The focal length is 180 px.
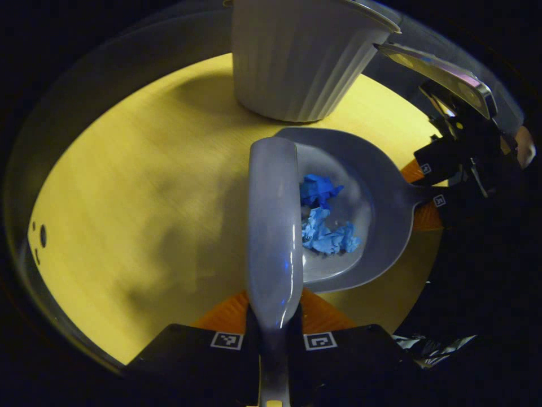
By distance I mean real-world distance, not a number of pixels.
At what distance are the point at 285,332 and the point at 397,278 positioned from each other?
19.0cm

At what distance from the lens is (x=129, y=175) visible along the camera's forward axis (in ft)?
0.590

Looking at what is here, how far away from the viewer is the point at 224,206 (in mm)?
187

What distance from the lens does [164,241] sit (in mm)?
165

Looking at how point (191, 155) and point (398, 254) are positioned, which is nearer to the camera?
point (398, 254)

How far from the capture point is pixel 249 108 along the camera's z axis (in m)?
0.225

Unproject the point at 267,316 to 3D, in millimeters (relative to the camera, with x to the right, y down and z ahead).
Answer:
(-3, 81, 93)

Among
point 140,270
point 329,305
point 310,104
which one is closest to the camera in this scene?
point 329,305

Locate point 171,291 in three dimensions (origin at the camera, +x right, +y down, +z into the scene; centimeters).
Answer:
(-10.8, 10.6, 15.1)

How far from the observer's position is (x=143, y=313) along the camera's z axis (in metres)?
0.135

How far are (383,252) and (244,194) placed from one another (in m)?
0.174

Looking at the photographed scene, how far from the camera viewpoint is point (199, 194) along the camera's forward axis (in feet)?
0.613

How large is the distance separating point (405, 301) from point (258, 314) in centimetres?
23.9

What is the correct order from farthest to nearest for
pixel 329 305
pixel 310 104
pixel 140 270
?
pixel 310 104 → pixel 140 270 → pixel 329 305

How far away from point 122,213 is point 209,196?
119 mm

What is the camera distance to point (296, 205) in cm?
12.8

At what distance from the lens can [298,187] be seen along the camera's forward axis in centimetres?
13.6

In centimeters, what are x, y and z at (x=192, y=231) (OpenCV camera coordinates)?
(-8.2, 3.3, 17.4)

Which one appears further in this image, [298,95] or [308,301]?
[298,95]

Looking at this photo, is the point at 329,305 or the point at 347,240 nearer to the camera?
the point at 329,305

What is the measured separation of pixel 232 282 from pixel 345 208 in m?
0.159

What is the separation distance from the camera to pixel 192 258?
16.6cm

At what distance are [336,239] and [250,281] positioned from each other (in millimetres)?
116
